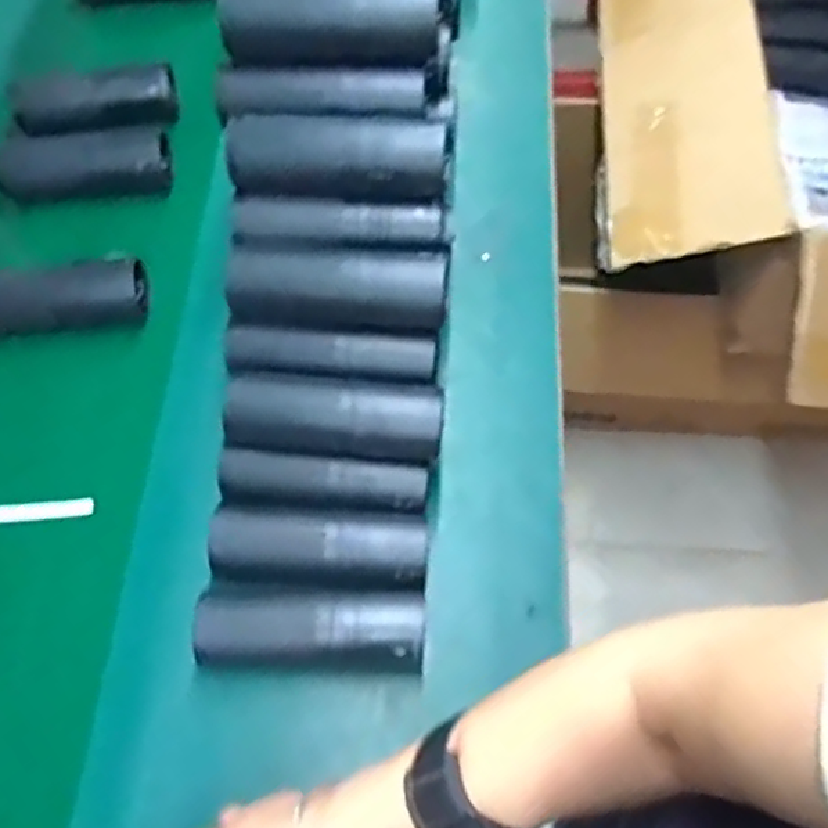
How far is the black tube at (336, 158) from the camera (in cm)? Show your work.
Opposite edges: (226, 154), (446, 162)
Physical size ~ 16.1 cm
Size in the image = sqrt((446 - 226)**2 + (162 - 154)**2) = 220 px
Focal length ~ 840 px
Distance from the camera = focal length * physical size / size in the image = 840 * 16.1 / 220 = 61.5 cm
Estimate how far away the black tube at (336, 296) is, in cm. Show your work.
Opposite edges: (226, 286), (445, 294)
Physical size ~ 16.1 cm
Size in the image = sqrt((445 - 226)**2 + (294 - 286)**2) = 219 px
Distance from the camera = focal length * physical size / size in the image = 840 * 16.1 / 219 = 61.8 cm
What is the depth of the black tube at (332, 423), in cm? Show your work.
Opposite edges: (224, 408), (441, 426)
Physical size ~ 16.3 cm
Size in the image = sqrt((441 - 224)**2 + (426 - 408)**2) = 218 px
Distance from the camera = focal length * physical size / size in the image = 840 * 16.3 / 218 = 62.8 cm
